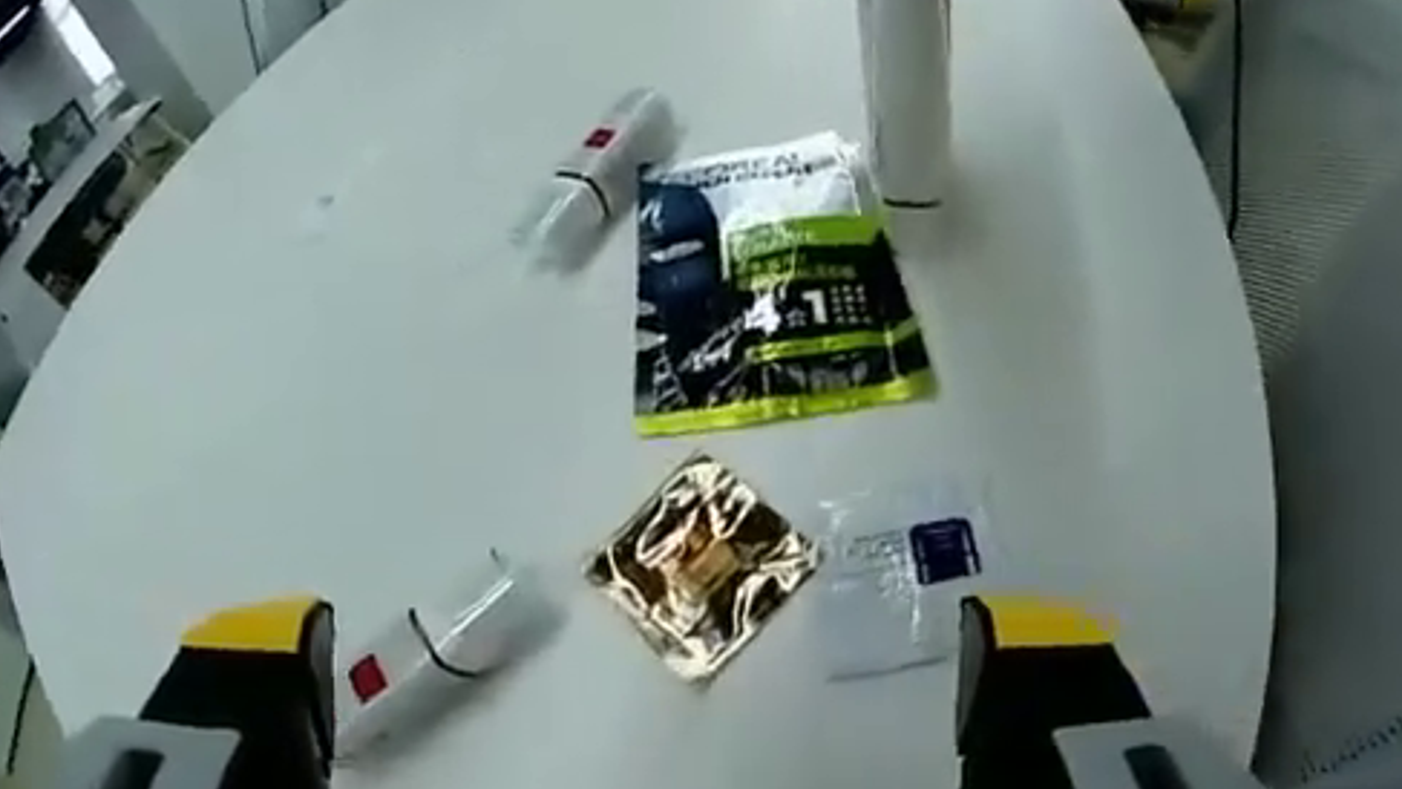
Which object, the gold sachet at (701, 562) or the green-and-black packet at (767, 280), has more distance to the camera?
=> The green-and-black packet
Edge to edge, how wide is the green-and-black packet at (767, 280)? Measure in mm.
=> About 116 millimeters
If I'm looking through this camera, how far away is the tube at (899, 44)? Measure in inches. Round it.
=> About 7 inches
